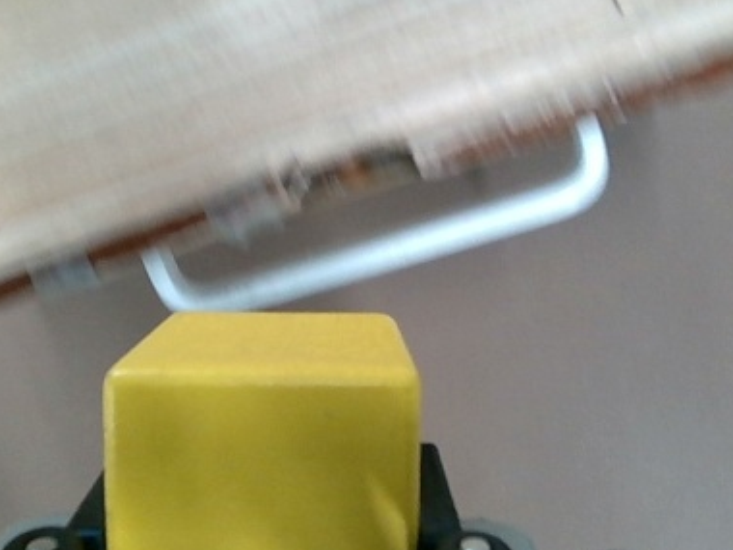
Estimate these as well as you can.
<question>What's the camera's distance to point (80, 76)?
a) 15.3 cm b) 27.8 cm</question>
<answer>b)</answer>
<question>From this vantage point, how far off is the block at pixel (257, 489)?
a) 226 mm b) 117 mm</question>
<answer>b)</answer>
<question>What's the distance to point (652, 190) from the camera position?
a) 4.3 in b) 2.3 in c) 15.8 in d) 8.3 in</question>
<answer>c)</answer>
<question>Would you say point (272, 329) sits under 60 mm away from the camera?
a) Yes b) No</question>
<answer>b)</answer>
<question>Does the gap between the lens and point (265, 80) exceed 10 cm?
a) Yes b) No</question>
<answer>a)</answer>
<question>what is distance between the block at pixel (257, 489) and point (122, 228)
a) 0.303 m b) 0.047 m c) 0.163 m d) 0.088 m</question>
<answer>c)</answer>
